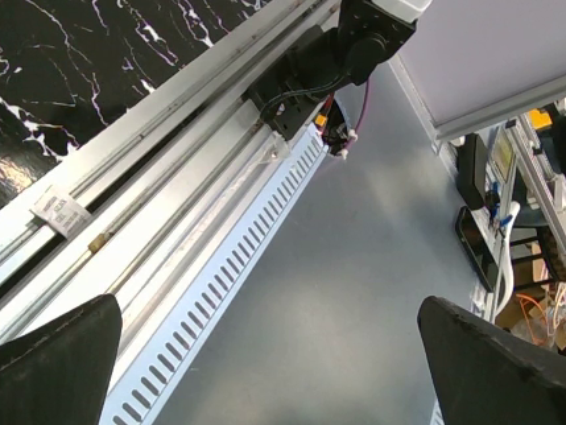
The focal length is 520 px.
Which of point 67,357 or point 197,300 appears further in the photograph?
point 197,300

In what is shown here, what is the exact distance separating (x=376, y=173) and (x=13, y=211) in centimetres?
47.8

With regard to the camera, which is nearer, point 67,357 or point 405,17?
point 67,357

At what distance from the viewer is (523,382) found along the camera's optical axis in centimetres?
8.9

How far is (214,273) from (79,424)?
0.316 m

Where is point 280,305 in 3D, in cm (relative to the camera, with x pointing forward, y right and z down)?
(48.1, -0.3, 8.8)

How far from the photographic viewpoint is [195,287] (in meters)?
0.413

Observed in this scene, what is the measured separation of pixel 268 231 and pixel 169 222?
11.5 cm

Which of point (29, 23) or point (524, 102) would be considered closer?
point (29, 23)

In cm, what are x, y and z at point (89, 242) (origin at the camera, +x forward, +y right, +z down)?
(35.6, -13.5, 2.1)

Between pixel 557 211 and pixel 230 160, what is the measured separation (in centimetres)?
113.9

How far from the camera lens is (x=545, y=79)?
31.59 inches

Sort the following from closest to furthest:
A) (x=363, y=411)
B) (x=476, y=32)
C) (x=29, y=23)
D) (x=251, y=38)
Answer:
(x=29, y=23) → (x=363, y=411) → (x=251, y=38) → (x=476, y=32)

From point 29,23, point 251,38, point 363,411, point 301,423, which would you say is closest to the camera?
point 29,23

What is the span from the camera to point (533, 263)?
7.582 ft

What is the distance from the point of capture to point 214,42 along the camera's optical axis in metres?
0.520

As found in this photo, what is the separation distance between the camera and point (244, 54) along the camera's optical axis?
555 mm

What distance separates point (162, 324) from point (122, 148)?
0.139 m

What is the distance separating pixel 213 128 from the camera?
0.488 metres

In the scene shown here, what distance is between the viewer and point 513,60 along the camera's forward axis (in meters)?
0.804

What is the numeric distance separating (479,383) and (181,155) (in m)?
0.375

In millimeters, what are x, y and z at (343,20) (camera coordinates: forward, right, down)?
(517, 60, -188)

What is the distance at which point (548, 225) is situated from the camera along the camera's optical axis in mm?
1353
